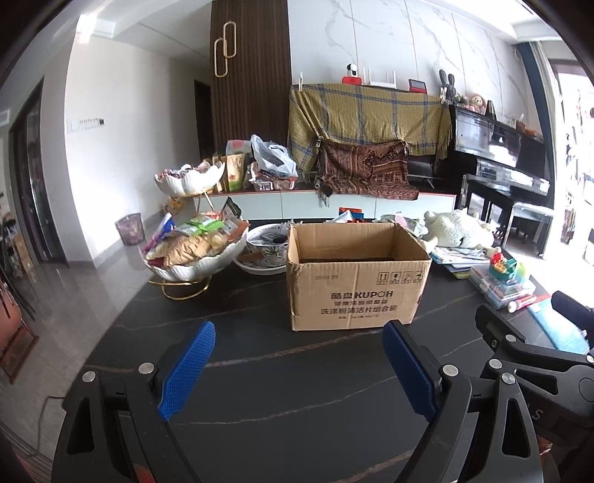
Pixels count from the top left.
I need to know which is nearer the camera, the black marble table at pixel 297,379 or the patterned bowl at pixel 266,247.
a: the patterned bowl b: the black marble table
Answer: b
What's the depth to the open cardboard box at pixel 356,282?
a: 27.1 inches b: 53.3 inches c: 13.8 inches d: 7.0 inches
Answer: c
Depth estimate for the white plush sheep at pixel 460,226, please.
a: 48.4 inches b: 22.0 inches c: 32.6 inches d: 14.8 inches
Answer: b
